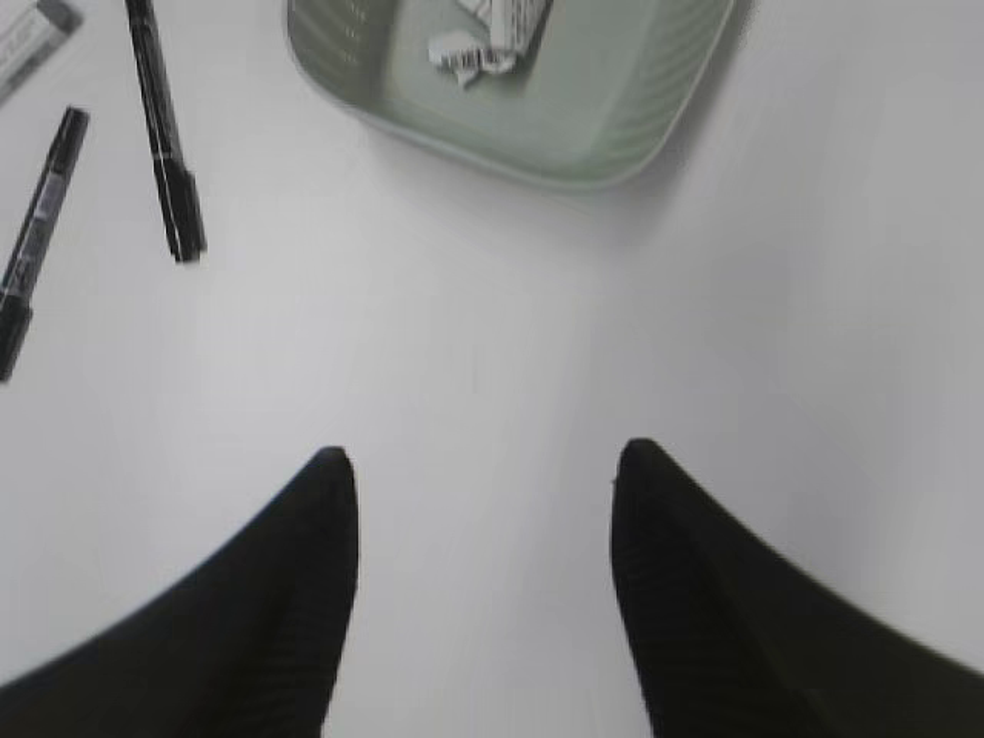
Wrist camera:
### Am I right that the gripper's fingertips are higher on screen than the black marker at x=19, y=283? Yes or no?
No

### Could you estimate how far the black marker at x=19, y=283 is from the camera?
34.6 cm

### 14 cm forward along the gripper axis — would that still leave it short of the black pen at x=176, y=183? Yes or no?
Yes

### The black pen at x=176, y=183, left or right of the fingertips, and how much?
13.7 cm to the left

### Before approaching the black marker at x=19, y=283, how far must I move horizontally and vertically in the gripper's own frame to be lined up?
20.9 cm to the left and 4.6 cm down

